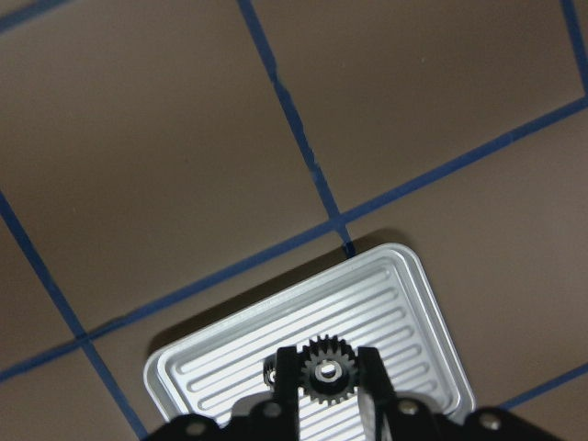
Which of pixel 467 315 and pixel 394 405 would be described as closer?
pixel 394 405

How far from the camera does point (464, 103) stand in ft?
1.155

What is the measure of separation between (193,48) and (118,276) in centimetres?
19.4

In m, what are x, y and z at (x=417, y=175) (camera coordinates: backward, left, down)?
(-0.361, -0.103, -0.038)

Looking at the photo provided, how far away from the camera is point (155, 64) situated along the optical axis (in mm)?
328

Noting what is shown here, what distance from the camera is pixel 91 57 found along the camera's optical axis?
32.3 centimetres

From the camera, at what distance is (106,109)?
33.1 centimetres

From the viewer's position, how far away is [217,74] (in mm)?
333

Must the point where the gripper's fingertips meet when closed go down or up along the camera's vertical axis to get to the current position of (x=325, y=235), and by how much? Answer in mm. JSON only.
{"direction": "up", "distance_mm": 45}

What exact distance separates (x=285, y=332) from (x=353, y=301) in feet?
0.215

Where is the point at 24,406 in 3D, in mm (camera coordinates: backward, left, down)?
(-372, 239, 163)

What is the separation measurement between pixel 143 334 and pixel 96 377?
2.29 inches

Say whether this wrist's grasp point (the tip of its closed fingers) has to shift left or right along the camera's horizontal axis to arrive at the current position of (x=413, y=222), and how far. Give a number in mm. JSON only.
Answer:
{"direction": "right", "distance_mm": 90}

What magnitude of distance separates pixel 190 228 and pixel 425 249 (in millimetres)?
203

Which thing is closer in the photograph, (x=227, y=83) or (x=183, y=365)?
(x=227, y=83)

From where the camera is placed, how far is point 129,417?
0.382 metres

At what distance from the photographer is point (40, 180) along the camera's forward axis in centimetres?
33.8

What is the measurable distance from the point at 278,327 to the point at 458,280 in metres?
0.166

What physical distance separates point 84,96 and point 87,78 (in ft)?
0.044

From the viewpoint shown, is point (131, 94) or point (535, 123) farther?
point (535, 123)

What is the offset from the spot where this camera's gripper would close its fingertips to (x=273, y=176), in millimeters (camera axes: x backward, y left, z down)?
(-191, 30, -94)

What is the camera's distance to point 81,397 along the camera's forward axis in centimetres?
37.5

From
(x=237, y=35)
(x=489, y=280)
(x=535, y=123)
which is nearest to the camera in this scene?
(x=237, y=35)

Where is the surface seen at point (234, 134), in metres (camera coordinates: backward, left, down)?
(-0.343, 0.049, -0.069)

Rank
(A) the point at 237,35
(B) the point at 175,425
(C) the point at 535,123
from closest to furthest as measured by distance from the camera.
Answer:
(B) the point at 175,425, (A) the point at 237,35, (C) the point at 535,123

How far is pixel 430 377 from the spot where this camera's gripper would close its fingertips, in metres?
0.276

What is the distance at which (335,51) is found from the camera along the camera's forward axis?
33.6 centimetres
